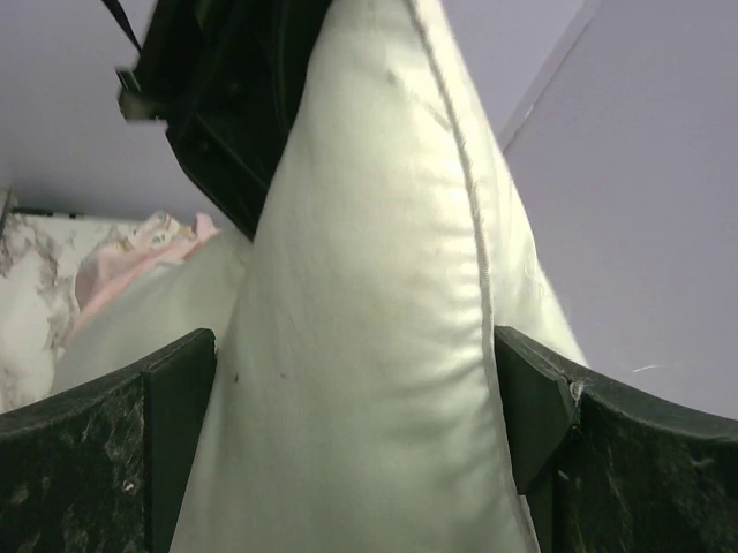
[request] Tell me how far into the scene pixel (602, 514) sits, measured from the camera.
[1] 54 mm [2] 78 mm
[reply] 2
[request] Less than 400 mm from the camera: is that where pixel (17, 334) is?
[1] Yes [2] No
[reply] 2
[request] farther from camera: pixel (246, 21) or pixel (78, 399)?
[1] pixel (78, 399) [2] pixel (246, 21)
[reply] 2
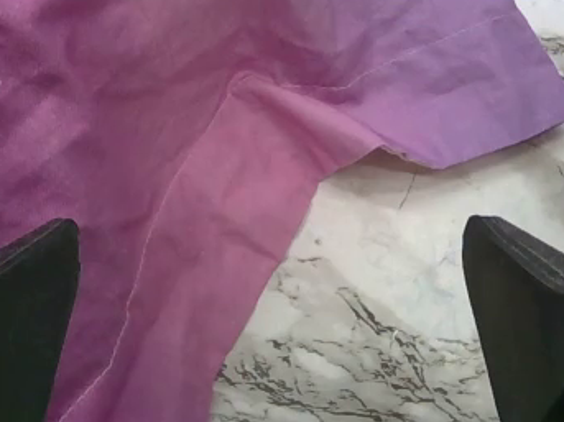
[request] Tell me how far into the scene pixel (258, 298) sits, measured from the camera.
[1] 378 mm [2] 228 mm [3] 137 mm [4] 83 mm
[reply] 2
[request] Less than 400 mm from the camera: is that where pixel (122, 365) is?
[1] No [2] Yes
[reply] 2
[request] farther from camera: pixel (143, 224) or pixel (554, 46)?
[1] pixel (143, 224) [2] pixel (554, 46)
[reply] 2
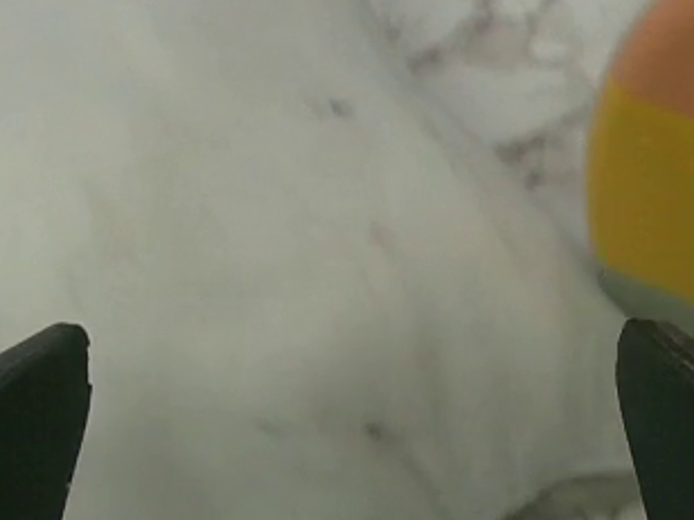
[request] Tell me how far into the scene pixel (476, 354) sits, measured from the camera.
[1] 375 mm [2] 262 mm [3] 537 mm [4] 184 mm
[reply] 2
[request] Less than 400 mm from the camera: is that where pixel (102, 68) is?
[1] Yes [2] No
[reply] 1
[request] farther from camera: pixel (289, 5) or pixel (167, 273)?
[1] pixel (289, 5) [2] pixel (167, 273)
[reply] 1
